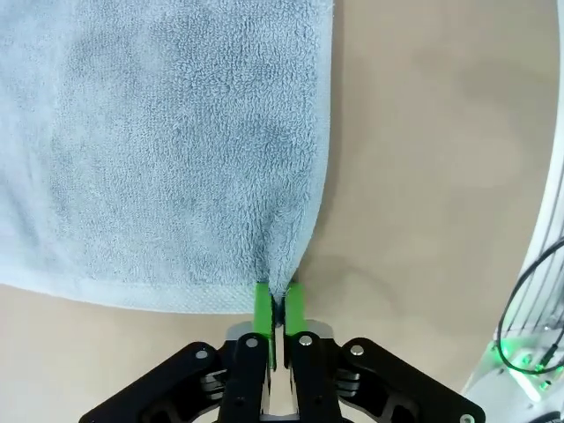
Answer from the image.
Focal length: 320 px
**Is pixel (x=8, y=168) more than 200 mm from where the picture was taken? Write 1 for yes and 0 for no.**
0

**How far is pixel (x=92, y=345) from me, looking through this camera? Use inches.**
The depth is 7.1 in.

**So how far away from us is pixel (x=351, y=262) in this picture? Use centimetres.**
Around 15.0 cm.

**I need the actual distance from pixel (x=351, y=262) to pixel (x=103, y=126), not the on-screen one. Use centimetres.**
About 13.1 cm.

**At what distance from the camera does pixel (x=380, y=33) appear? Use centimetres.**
Estimated at 11.3 cm.

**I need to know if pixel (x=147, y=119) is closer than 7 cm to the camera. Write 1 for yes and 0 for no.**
0

